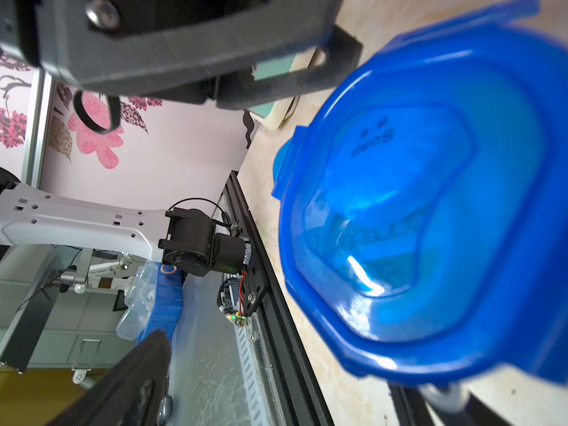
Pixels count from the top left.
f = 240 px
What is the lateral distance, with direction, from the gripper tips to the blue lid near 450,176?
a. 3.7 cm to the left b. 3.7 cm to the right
b.
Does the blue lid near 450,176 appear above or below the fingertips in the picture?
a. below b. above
b.
